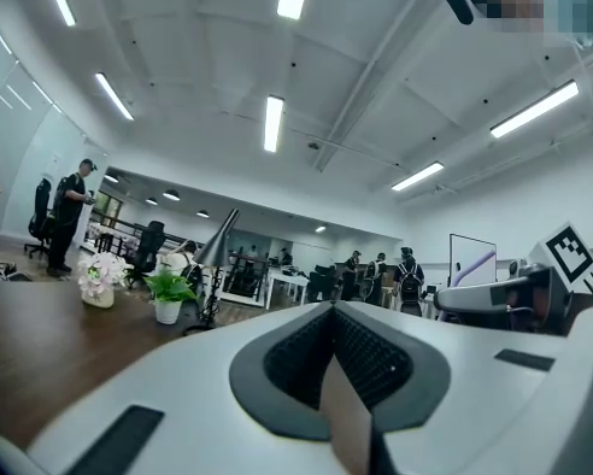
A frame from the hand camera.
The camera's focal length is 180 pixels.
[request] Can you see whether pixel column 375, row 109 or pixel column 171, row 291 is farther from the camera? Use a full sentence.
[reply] Checking pixel column 375, row 109 against pixel column 171, row 291, the farther from the camera turns out to be pixel column 375, row 109.
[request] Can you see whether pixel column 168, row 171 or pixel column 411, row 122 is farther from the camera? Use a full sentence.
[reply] Checking pixel column 168, row 171 against pixel column 411, row 122, the farther from the camera turns out to be pixel column 168, row 171.
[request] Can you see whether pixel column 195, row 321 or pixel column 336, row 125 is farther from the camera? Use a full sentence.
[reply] Checking pixel column 195, row 321 against pixel column 336, row 125, the farther from the camera turns out to be pixel column 336, row 125.
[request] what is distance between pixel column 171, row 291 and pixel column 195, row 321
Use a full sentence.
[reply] A string stretched from pixel column 171, row 291 to pixel column 195, row 321 would measure 0.19 metres.
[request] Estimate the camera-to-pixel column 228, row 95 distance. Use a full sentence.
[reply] The depth of pixel column 228, row 95 is 2.82 metres.
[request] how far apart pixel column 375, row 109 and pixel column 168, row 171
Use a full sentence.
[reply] Measured point to point, pixel column 375, row 109 and pixel column 168, row 171 are 4.54 metres apart.
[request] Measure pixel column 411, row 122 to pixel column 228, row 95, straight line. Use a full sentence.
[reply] The distance from pixel column 411, row 122 to pixel column 228, row 95 is 3.36 metres.
